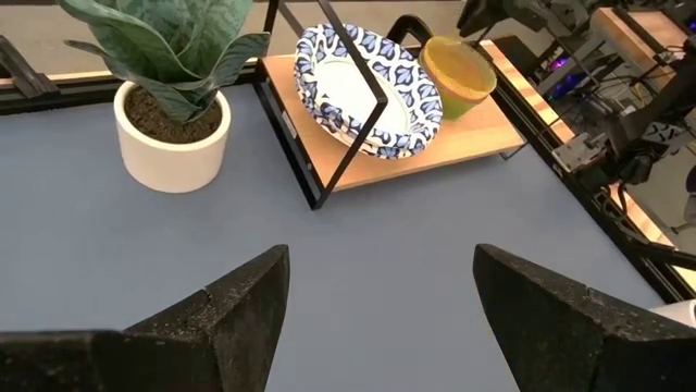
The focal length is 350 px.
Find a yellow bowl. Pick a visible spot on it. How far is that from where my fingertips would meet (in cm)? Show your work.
Where the fingertips would meet: at (384, 261), depth ≈ 11.0 cm
Yellow bowl: at (458, 69), depth ≈ 50.2 cm
Ahead = object depth - fingertip depth = 50.2 - 11.0 = 39.2 cm
Right of the fingertips ≈ 14.3 cm
Down from the fingertips ≈ -20.5 cm
Total distance = sqrt(ahead^2 + right^2 + down^2) = sqrt(39.2^2 + 14.3^2 + (-20.5)^2) = 46.5 cm
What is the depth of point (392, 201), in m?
0.474
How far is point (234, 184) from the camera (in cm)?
38.8
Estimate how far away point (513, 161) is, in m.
0.650
